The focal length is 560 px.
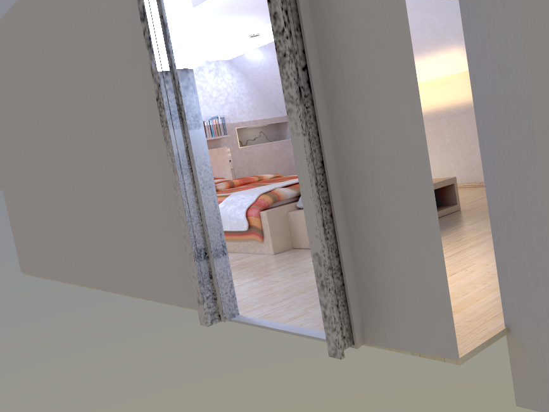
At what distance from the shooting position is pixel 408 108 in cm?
190

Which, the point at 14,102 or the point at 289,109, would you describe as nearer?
the point at 289,109

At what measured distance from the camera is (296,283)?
11.3 ft

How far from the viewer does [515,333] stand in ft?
7.09

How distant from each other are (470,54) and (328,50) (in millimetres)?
522

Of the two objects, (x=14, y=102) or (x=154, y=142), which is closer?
(x=154, y=142)

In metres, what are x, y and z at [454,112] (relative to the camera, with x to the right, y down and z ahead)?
(2.08, -1.08, 6.51)

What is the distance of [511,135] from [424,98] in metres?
4.97

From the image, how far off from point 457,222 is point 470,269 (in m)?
1.48

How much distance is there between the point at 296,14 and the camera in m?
2.15

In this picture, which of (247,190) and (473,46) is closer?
(473,46)

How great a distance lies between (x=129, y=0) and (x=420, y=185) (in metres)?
2.13

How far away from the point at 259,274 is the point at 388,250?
1.92m

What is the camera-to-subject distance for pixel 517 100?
1.97m

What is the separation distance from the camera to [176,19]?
9.21 ft

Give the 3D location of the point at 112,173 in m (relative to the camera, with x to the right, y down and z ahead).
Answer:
(-1.11, -0.22, 3.84)

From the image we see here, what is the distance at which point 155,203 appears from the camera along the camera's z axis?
3.44m

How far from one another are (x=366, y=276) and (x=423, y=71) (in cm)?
488

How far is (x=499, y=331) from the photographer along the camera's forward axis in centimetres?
214

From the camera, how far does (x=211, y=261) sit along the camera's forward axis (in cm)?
291

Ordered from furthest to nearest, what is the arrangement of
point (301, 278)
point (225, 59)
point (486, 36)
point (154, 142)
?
point (225, 59), point (301, 278), point (154, 142), point (486, 36)

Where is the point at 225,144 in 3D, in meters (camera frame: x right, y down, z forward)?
(-0.69, -0.86, 7.94)

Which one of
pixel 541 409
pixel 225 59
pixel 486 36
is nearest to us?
pixel 486 36
